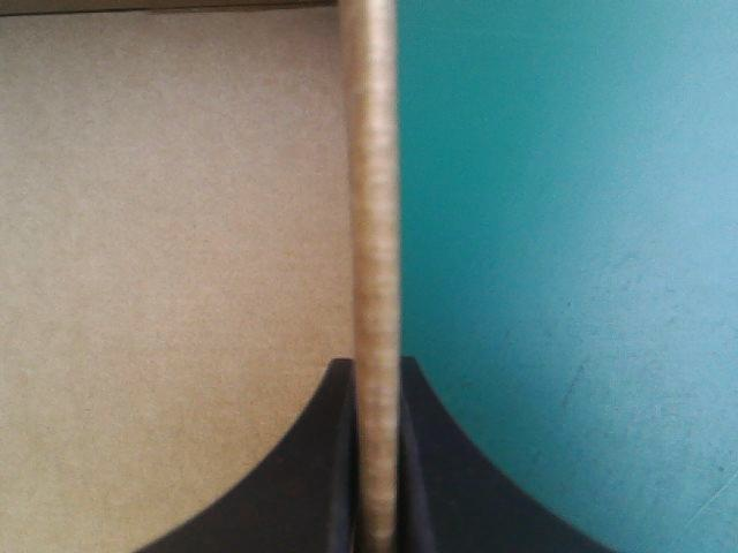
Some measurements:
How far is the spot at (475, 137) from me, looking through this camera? roughly 42.3cm
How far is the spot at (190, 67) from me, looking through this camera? roughly 16.4cm
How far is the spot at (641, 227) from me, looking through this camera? roughly 35.1cm
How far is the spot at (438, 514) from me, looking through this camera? roughly 6.7cm
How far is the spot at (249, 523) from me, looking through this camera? roughly 6.4cm
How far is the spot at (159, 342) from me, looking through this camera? roughly 17.4cm
